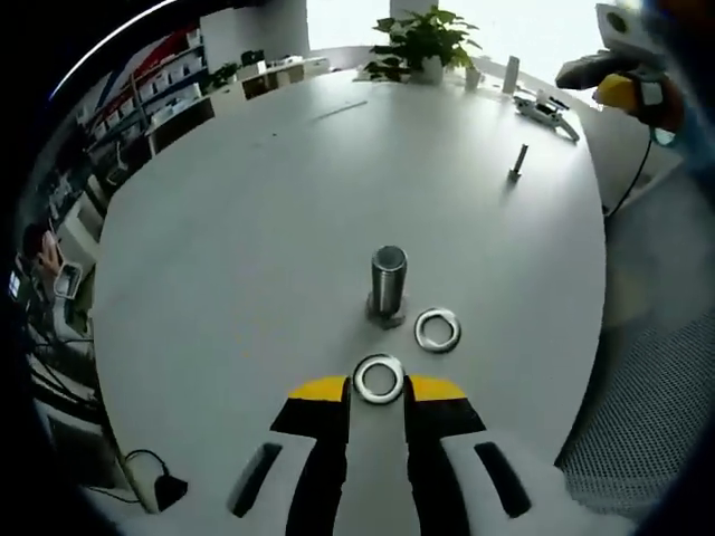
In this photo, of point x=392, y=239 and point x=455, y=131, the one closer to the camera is point x=392, y=239.
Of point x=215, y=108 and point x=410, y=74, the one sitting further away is point x=215, y=108.
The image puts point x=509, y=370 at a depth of 15cm.
